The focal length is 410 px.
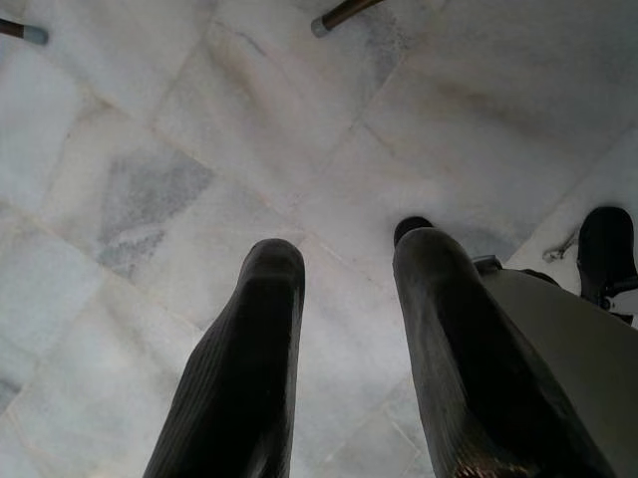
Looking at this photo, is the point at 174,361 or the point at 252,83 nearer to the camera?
the point at 252,83

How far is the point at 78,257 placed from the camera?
2.346 feet

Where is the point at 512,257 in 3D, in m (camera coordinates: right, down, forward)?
(0.296, 0.032, 0.624)

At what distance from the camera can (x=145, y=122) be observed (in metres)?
0.669

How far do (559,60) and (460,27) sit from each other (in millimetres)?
155

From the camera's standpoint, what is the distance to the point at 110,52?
673mm

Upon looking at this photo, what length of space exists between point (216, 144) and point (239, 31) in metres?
0.184

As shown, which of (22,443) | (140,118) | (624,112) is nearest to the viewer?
(624,112)

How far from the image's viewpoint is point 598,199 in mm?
599

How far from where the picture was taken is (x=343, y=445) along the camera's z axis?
0.694 m

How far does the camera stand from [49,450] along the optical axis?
0.775m

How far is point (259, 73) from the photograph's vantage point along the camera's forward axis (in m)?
0.638

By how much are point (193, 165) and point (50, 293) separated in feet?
1.195

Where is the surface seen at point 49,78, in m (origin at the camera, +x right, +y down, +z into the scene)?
(-0.469, -0.274, 0.692)

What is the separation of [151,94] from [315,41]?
28.2cm

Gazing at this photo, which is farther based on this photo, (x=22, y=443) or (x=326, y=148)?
(x=22, y=443)

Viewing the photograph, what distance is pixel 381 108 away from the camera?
24.39 inches

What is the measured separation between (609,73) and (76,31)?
0.846 m

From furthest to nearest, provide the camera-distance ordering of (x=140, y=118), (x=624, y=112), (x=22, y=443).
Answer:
(x=22, y=443) > (x=140, y=118) > (x=624, y=112)

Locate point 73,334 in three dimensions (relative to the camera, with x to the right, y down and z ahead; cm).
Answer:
(-45.5, 17.8, 73.7)

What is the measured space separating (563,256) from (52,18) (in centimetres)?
91.5

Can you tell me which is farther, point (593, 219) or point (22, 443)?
point (22, 443)

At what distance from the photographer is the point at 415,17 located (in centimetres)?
61.0
